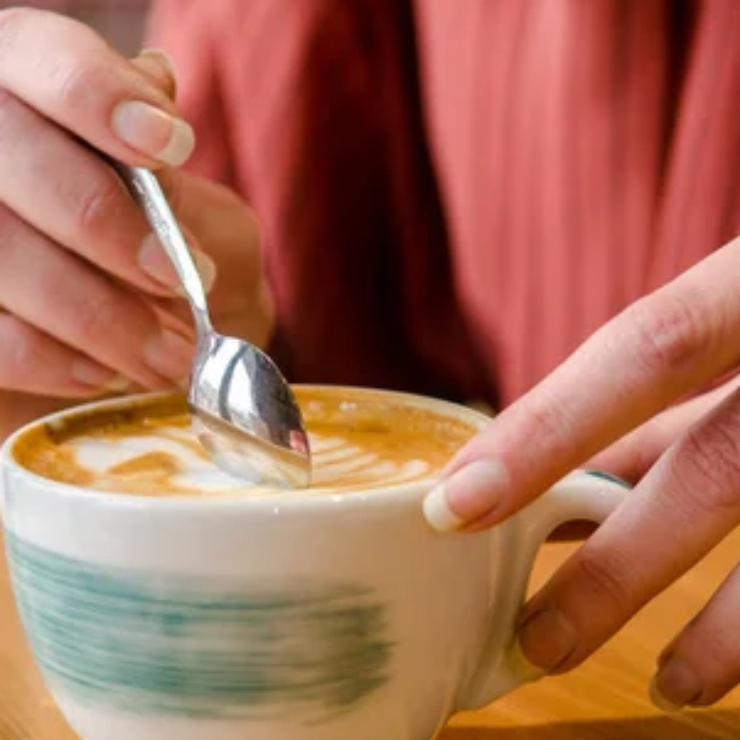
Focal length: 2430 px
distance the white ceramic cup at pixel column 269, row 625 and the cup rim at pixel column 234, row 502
2.4 centimeters
